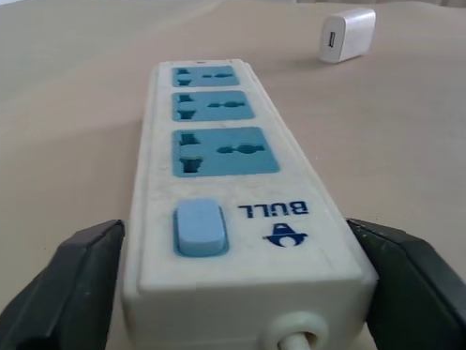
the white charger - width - 0.044 m
